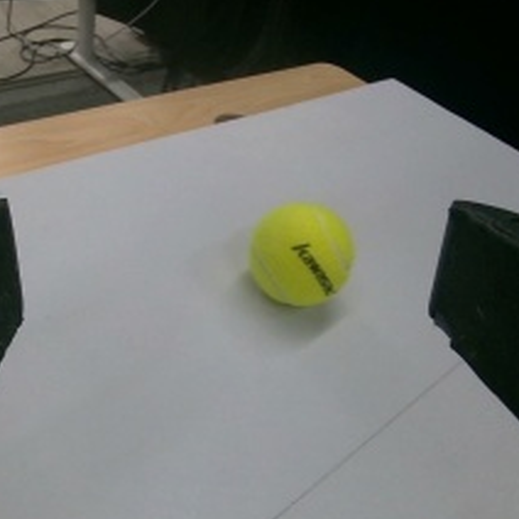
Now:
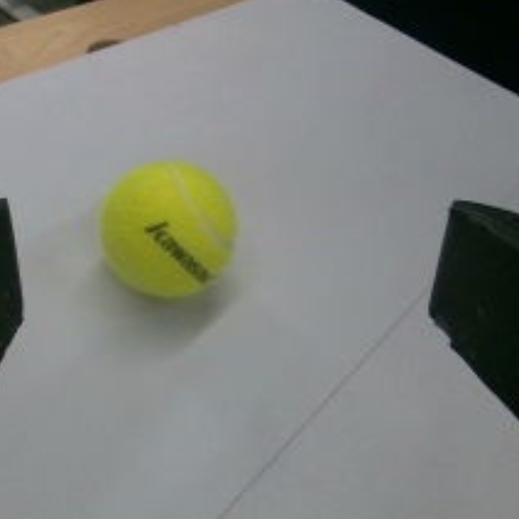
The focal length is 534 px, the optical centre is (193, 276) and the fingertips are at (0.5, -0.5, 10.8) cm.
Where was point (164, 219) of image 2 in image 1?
[307, 241]
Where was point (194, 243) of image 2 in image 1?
[326, 262]
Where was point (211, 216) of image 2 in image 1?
[339, 243]
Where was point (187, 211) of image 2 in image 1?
[323, 237]
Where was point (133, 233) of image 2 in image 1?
[281, 250]
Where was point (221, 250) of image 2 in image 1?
[343, 271]
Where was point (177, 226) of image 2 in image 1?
[316, 247]
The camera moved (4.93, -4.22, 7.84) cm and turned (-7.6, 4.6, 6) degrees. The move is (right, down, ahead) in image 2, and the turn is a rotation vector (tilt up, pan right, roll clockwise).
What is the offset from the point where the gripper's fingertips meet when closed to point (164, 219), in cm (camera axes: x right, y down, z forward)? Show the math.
Match in image 1: (307, 241)
Lens distortion: small
Corrected for the turn = (307, 241) rotated by (7.6, -4.6, -6) degrees = (257, 160)
Shift in x = 257 - 164 = 93 px
Pixels from centre = 257 - 193 = 64 px
Depth = (focal length * move right - pixels from centre * move ahead) / shift = (534 * 4.93 - 64 * 7.84) / 93 = (2632.62 - 501.76) / 93 = 2130.86 / 93 = 22.9 cm
Right of the camera = (x - centre x) * depth / focal length = (164 - 193) * 22.9 / 534 = -1.2 cm
Down from the camera = (y - centre y) * depth / focal length = (219 - 276) * 22.9 / 534 = -2.4 cm
From the fingertips = (right, down, depth) - fingertips = (-1.2, -2.4, 22.9) - (0.5, -0.5, 10.8) = (-1.7, -1.9, 12.1) cm
Between the fingers? no
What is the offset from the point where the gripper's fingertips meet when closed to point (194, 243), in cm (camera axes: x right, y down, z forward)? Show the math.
Match in image 1: (326, 262)
Lens distortion: small
Corrected for the turn = (326, 262) rotated by (7.6, -4.6, -6) degrees = (277, 180)
Shift in x = 277 - 194 = 83 px
Pixels from centre = 277 - 193 = 84 px
Depth = (focal length * move right - pixels from centre * move ahead) / shift = (534 * 4.93 - 84 * 7.84) / 83 = (2632.62 - 658.56) / 83 = 1974.06 / 83 = 23.8 cm
Right of the camera = (x - centre x) * depth / focal length = (194 - 193) * 23.8 / 534 = 0.0 cm
Down from the camera = (y - centre y) * depth / focal length = (243 - 276) * 23.8 / 534 = -1.5 cm
From the fingertips = (right, down, depth) - fingertips = (0.0, -1.5, 23.8) - (0.5, -0.5, 10.8) = (-0.5, -1.0, 13.0) cm
Between the fingers? no
